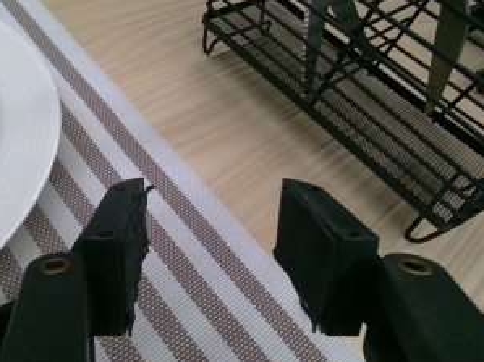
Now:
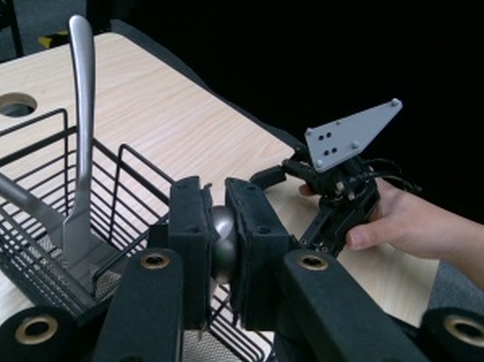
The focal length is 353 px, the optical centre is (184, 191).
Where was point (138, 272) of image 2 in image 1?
on the gripper
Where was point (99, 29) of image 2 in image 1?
out of view
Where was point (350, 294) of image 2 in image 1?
on the gripper
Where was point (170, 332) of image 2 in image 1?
on the gripper
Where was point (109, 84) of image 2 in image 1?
out of view
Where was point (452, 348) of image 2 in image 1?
on the gripper
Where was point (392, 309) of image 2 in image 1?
out of view
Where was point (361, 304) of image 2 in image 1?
on the gripper
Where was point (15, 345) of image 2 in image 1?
on the gripper
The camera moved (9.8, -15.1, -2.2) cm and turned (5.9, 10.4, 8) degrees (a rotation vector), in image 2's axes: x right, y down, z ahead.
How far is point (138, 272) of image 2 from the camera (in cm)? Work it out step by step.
Same point in image 1: it moves with the camera, so can't triangulate
Estimated depth ≈ 6.8 cm
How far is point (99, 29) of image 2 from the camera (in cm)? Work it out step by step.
Same point in image 1: out of view, so can't triangulate
Estimated depth ≈ 154.5 cm
